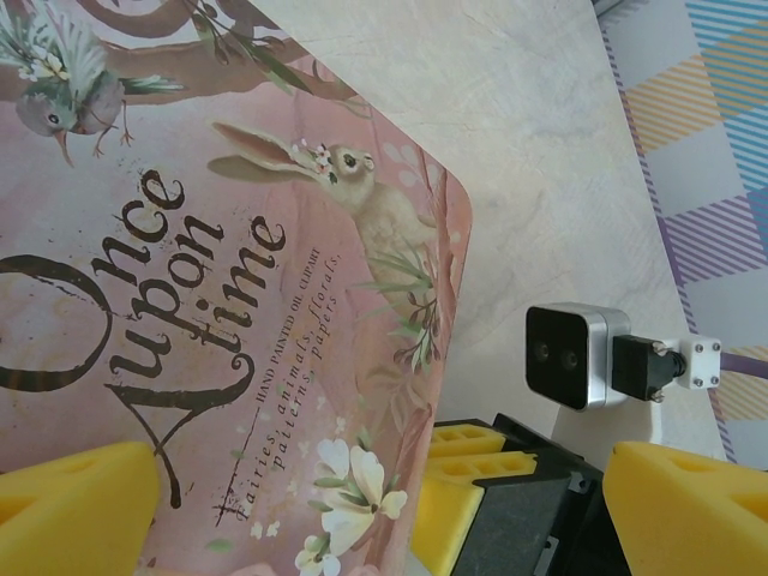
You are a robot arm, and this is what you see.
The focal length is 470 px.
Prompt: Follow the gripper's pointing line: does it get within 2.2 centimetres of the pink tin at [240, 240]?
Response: No.

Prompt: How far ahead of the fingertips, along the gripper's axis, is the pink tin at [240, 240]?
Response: 4.7 centimetres.

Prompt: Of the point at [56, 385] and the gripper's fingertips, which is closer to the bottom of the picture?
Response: The gripper's fingertips.

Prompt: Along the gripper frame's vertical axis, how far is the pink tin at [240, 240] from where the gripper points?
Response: 3.0 centimetres up.

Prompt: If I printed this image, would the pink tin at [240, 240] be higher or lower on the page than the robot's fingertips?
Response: Higher.

